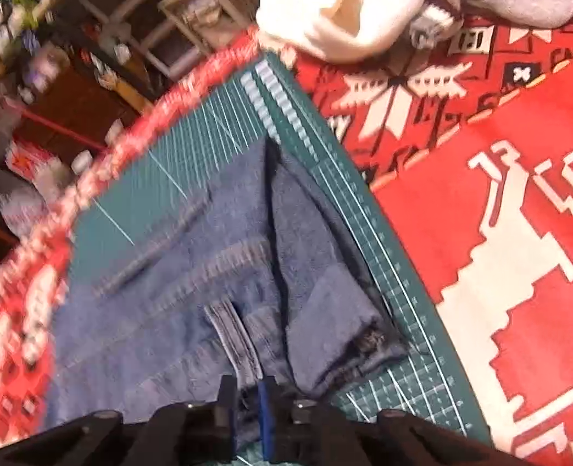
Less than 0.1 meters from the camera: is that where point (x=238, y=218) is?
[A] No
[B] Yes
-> A
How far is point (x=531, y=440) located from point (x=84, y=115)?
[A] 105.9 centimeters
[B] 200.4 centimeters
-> B
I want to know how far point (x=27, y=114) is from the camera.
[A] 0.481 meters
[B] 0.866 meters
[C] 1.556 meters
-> C
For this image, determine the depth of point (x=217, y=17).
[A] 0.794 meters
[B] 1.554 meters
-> B
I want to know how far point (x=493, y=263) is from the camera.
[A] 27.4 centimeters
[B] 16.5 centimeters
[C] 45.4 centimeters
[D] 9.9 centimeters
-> B
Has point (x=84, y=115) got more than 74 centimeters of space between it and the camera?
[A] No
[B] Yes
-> B
